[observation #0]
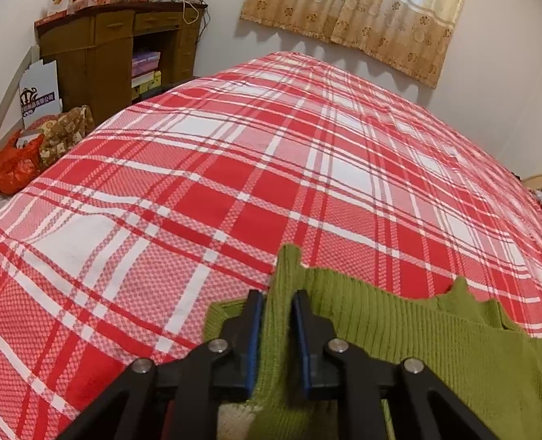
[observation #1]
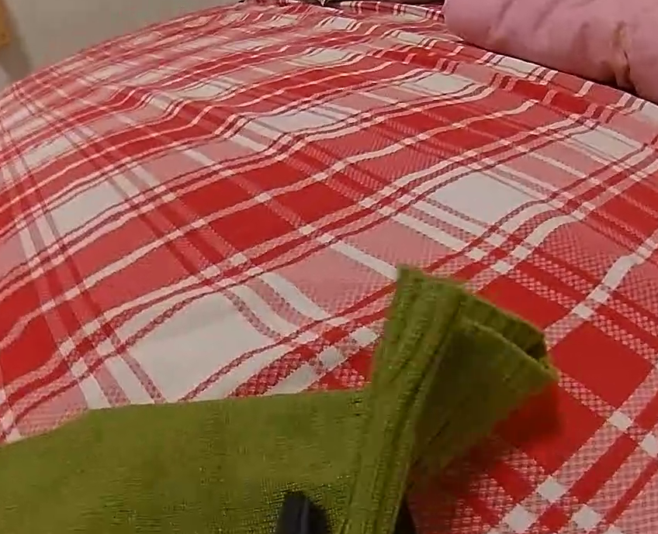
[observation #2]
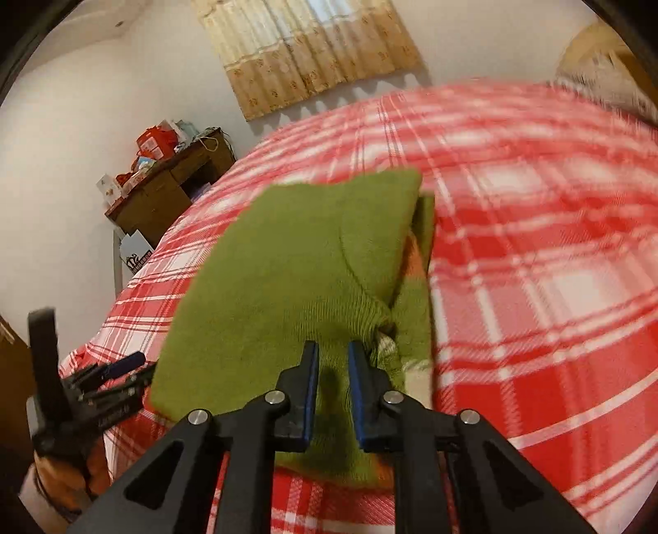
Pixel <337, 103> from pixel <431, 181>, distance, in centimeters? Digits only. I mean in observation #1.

14.4

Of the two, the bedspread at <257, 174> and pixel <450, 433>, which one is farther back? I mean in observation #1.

bedspread at <257, 174>

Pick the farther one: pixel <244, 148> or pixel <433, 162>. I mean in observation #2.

pixel <244, 148>

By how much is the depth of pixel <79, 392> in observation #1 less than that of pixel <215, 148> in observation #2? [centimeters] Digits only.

167.6

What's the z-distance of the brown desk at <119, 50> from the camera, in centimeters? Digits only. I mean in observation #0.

88.5

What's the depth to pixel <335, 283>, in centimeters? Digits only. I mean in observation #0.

13.0

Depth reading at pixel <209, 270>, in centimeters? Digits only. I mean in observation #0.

12.3

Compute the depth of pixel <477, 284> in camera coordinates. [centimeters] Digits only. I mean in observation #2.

15.8

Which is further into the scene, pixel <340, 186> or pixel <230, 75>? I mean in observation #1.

pixel <230, 75>

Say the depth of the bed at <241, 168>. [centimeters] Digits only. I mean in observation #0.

19.1

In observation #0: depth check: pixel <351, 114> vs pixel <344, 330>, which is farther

pixel <351, 114>

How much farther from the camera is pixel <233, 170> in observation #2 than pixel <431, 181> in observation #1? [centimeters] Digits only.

47.3

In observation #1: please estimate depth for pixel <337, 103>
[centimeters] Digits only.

36.4

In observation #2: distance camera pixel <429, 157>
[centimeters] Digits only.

31.6

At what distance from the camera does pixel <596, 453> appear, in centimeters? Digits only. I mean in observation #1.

12.2

